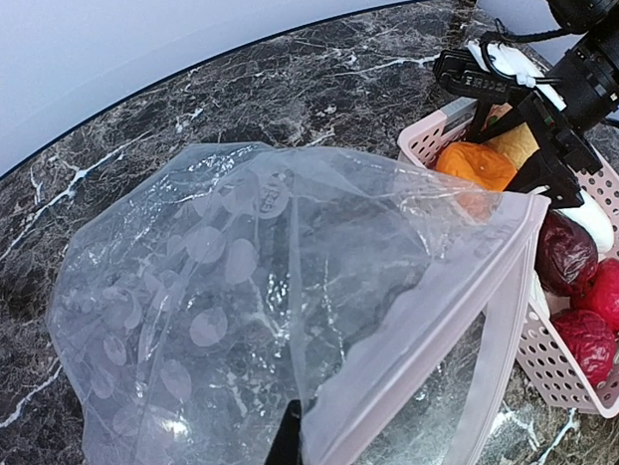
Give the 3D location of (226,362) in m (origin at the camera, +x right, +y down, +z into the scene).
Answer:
(-0.062, 0.098, 0.240)

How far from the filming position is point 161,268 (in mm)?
281

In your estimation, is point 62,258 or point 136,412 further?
point 62,258

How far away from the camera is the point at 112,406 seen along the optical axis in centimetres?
22.9

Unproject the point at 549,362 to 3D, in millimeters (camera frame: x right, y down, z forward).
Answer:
(194, 104, 214)

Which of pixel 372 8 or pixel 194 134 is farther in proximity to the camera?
pixel 372 8

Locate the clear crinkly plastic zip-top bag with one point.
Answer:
[239,291]

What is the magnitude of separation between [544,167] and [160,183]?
0.342m

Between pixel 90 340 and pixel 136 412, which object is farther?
pixel 90 340

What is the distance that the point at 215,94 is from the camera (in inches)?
15.30

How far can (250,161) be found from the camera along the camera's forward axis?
1.088 feet

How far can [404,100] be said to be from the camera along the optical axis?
39.1 centimetres

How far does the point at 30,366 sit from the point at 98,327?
107 mm

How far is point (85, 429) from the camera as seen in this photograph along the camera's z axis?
0.228 metres

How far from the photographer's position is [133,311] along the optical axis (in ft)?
0.867

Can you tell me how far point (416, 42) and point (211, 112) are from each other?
0.323m

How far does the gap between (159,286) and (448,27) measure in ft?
1.884

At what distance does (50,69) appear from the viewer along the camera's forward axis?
12.00 inches
